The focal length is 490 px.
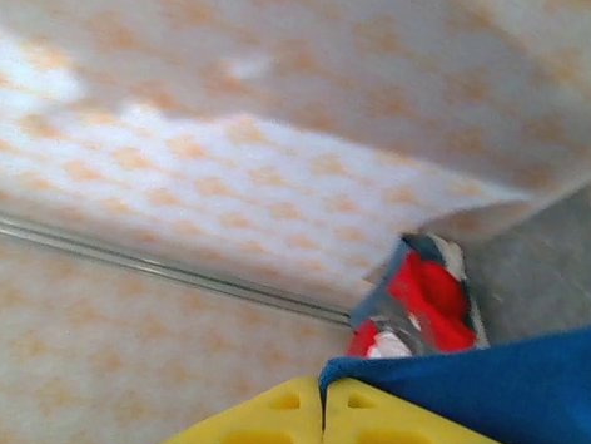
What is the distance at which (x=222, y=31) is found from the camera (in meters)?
0.51

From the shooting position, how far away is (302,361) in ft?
3.39

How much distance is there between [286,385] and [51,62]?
1.962 feet

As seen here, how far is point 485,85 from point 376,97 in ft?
0.40

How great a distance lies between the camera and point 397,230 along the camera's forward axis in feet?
2.66

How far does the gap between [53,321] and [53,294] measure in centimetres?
4.9

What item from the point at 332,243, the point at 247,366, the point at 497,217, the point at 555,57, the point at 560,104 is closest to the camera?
the point at 555,57

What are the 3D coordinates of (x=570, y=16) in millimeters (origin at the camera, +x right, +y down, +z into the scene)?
(267, -199, 453)

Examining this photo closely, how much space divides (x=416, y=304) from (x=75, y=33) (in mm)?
554

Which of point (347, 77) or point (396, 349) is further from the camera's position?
point (396, 349)

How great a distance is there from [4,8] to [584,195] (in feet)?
2.31

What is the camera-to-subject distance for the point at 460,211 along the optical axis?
29.36 inches

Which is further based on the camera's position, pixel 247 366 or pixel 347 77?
pixel 247 366

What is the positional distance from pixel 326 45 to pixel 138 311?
63.2 cm

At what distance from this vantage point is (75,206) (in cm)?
83.5

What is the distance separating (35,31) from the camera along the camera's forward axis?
53.8 cm

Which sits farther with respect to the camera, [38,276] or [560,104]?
[38,276]

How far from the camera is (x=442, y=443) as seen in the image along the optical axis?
67 millimetres

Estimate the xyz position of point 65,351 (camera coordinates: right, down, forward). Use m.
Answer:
(-0.386, 0.218, 0.847)

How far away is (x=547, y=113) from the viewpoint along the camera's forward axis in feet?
1.84

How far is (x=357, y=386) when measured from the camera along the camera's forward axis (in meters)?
0.08

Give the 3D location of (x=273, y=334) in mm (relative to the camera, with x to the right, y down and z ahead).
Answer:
(-45, 234, 1031)

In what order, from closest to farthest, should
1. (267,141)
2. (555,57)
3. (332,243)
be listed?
(555,57) < (267,141) < (332,243)
